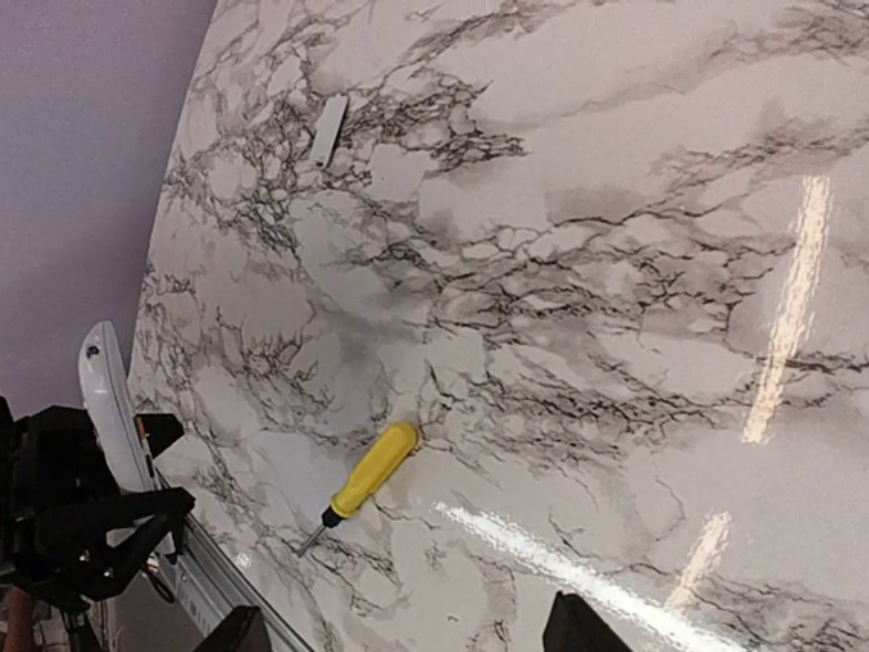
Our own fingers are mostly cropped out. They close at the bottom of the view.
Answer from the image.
Would moving the gripper 95 mm in its pointing direction leave it still before the screwdriver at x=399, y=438? Answer yes or no. yes
